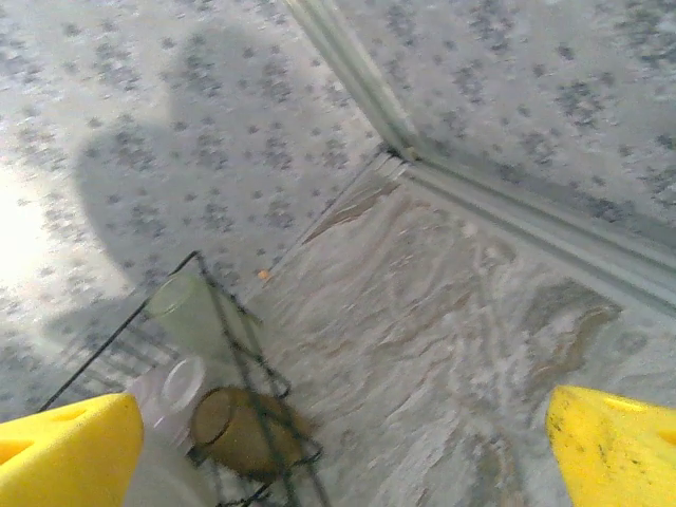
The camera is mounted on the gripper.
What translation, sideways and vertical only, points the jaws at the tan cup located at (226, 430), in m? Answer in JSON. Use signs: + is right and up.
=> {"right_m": -0.089, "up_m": -0.191}
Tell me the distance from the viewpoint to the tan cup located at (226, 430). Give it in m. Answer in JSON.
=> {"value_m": 0.322}
